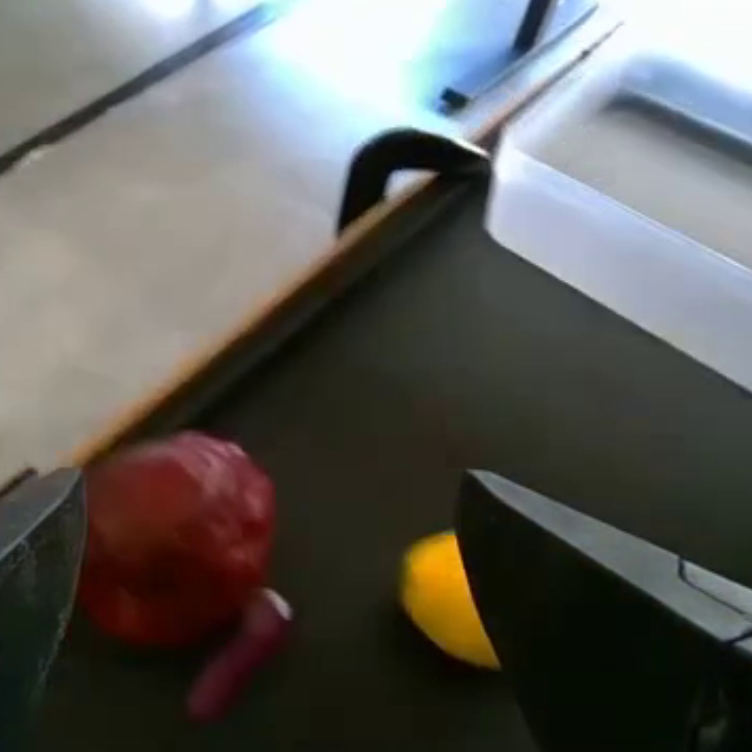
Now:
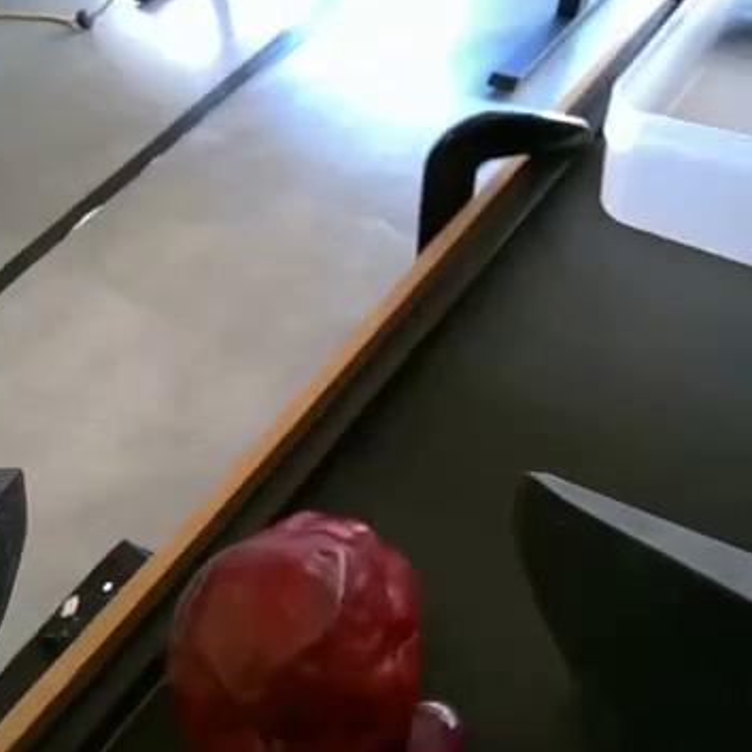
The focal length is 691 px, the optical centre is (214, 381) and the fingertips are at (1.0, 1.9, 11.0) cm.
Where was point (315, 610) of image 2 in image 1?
[189, 502]
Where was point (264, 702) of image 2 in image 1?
[138, 562]
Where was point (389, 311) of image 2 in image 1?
[294, 288]
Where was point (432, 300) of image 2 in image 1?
[331, 284]
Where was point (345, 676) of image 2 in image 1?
[205, 553]
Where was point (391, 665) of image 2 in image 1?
[243, 553]
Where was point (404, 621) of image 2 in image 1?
[259, 523]
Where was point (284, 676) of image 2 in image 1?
[157, 546]
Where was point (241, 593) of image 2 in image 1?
[132, 482]
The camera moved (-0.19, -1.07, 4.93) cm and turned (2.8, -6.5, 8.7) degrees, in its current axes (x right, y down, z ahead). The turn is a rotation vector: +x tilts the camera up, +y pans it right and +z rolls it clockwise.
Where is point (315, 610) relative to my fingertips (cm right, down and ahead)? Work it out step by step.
In image 1: (189, 502)
Lens distortion: small
Without the rotation = (189, 502) rotated by (-2.8, 6.5, -8.7) degrees = (289, 534)
Disparity in y = 534 - 610 = -76 px
Pixels from centre = 534 - 381 = 153 px
Depth = (focal length * move down - pixels from centre * move ahead) / disparity = (691 * (-1.07) - 153 * 4.93) / (-76) = (-739.37 - 754.29) / (-76) = -1493.66 / (-76) = 19.7 cm
Right of the camera = (x - centre x) * depth / focal length = (315 - 214) * 19.7 / 691 = 2.9 cm
Down from the camera = (y - centre y) * depth / focal length = (610 - 381) * 19.7 / 691 = 6.5 cm
Offset = (right, down, depth) - fingertips = (2.9, 6.5, 19.7) - (1.0, 1.9, 11.0) = (1.9, 4.6, 8.7) cm
Between the fingers? no
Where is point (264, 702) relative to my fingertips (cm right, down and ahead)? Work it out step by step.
In image 1: (138, 562)
Lens distortion: small
Without the rotation = (138, 562) rotated by (-2.8, 6.5, -8.7) degrees = (247, 601)
Disparity in y = 601 - 702 = -101 px
Pixels from centre = 601 - 381 = 220 px
Depth = (focal length * move down - pixels from centre * move ahead) / disparity = (691 * (-1.07) - 220 * 4.93) / (-101) = (-739.37 - 1084.6) / (-101) = -1823.97 / (-101) = 18.1 cm
Right of the camera = (x - centre x) * depth / focal length = (264 - 214) * 18.1 / 691 = 1.3 cm
Down from the camera = (y - centre y) * depth / focal length = (702 - 381) * 18.1 / 691 = 8.4 cm
Offset = (right, down, depth) - fingertips = (1.3, 8.4, 18.1) - (1.0, 1.9, 11.0) = (0.3, 6.5, 7.1) cm
Between the fingers? no
